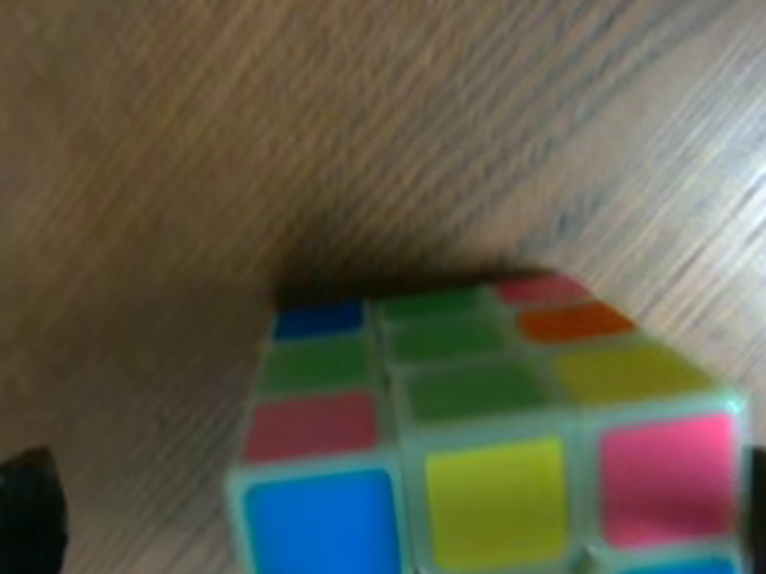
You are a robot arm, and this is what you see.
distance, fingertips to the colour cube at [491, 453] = 3.2 cm
